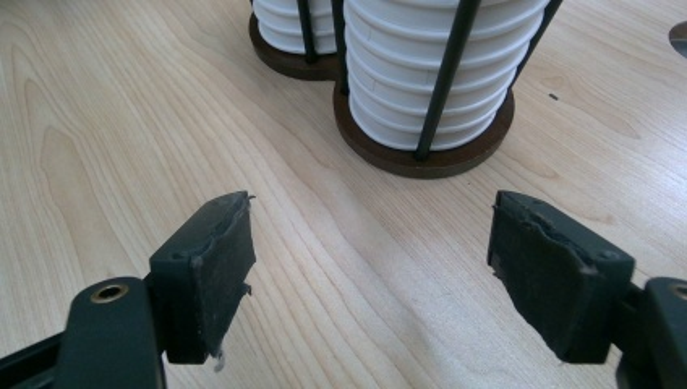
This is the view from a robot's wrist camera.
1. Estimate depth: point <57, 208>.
About 20.5 centimeters from the camera.
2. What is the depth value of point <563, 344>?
Estimated at 7.1 centimeters.
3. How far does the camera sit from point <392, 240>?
That's 18.2 centimeters.
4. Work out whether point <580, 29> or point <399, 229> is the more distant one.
Point <580, 29> lies farther out.
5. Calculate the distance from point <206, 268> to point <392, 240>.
Around 12.5 centimeters.
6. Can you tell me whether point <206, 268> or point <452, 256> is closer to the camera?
Point <206, 268>, it seems.
